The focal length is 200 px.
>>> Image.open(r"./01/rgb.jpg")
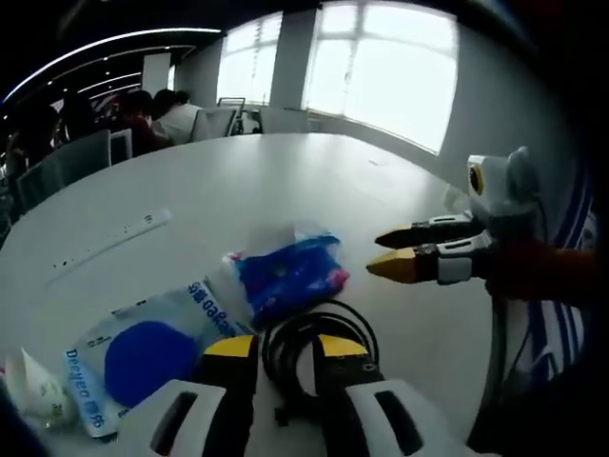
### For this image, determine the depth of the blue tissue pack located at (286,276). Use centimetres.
21.7 centimetres.

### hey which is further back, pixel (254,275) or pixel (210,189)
Pixel (210,189).

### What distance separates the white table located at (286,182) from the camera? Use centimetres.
45.5 centimetres.

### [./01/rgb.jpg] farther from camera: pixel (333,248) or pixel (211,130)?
Pixel (211,130).

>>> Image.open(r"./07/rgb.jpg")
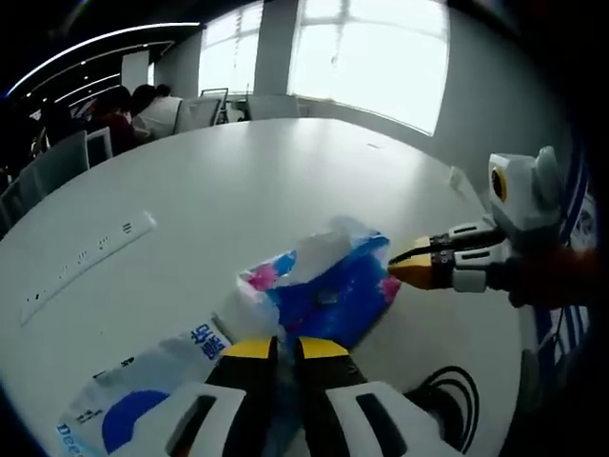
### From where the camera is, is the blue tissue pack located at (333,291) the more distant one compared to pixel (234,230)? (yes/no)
No.

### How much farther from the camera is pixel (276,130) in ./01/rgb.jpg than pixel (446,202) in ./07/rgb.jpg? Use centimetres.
104.1 centimetres.

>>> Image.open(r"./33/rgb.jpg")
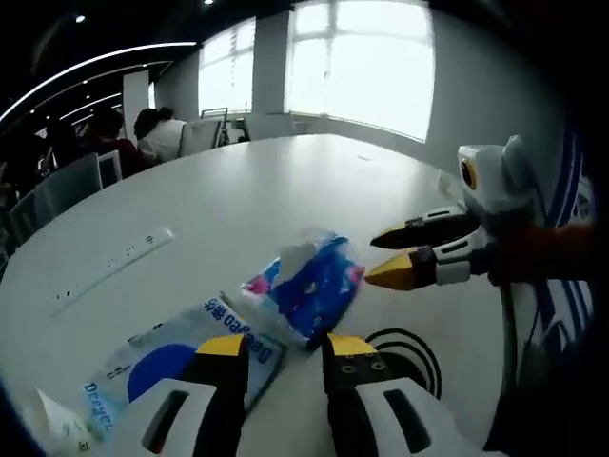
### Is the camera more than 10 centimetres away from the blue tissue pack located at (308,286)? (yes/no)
Yes.

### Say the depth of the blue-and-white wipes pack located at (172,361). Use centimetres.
14.0 centimetres.

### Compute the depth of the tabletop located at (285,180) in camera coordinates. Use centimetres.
48.1 centimetres.

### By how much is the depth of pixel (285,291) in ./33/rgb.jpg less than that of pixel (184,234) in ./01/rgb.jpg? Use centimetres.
9.1 centimetres.

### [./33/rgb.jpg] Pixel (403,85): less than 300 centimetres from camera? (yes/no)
Yes.

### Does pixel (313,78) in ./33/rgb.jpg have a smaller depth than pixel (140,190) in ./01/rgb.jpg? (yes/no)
No.

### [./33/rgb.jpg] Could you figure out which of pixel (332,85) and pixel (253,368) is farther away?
Pixel (332,85).

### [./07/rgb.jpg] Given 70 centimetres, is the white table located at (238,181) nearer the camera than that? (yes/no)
Yes.

